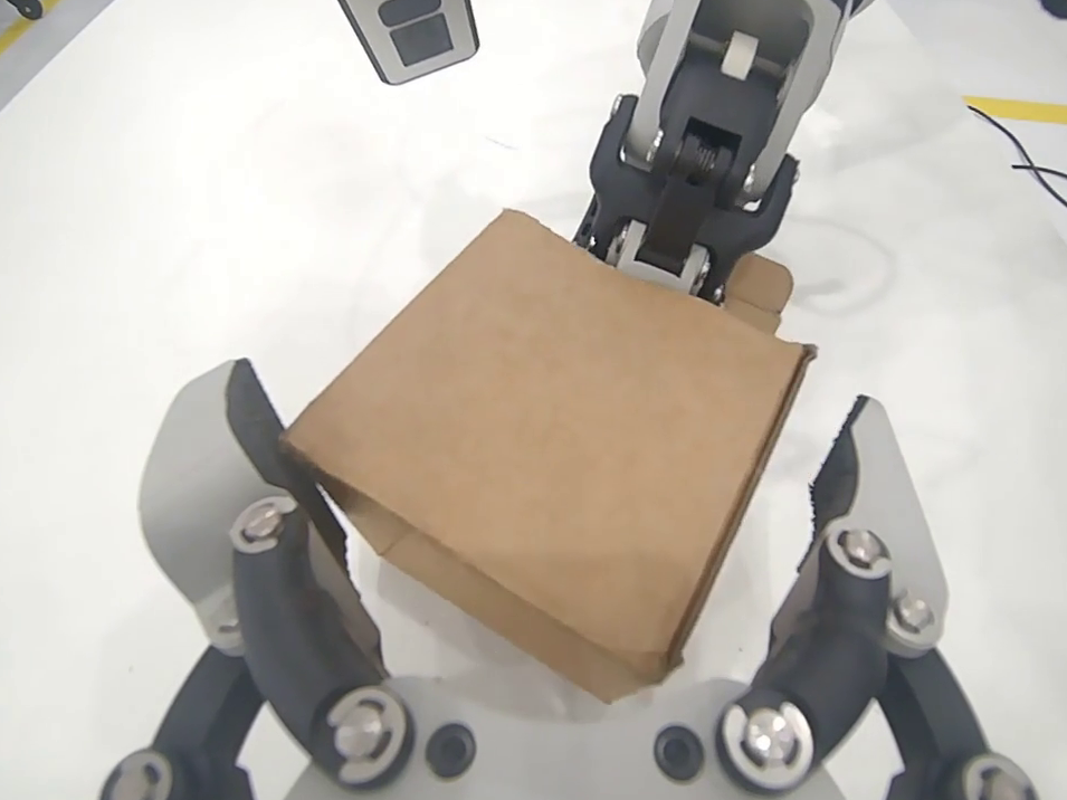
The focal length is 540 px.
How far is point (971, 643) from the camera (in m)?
0.16
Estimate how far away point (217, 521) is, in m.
0.08
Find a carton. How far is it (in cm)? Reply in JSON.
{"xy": [545, 445], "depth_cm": 10.2}
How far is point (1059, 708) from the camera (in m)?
0.15
